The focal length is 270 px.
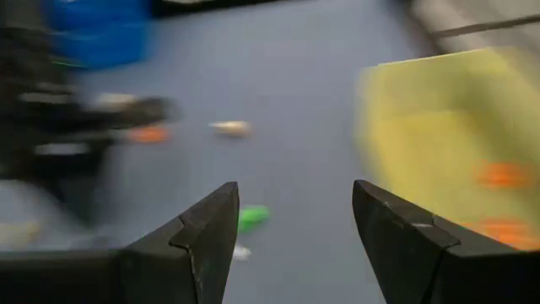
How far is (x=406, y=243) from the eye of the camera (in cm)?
7.1

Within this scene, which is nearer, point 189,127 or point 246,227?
point 246,227

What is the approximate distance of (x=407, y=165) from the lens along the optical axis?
257mm

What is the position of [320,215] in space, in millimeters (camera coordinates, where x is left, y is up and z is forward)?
(-45, -56, 238)

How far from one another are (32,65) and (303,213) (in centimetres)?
22.7

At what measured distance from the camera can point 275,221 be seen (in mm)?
239

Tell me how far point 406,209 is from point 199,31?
0.419m

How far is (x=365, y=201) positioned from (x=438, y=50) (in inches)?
12.64

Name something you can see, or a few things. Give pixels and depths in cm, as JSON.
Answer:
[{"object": "yellow tray", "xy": [439, 127], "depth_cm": 27.9}]

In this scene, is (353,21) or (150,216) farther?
(353,21)

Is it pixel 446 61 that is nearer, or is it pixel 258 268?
pixel 258 268

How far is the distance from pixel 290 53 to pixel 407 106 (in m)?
0.166

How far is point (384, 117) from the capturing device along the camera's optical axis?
288 millimetres

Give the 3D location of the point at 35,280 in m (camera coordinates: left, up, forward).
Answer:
(0.031, -0.017, 0.036)

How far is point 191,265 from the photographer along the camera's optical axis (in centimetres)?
6.0

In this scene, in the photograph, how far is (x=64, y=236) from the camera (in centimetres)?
24.7

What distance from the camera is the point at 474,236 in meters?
0.063

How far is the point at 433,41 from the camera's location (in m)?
0.337
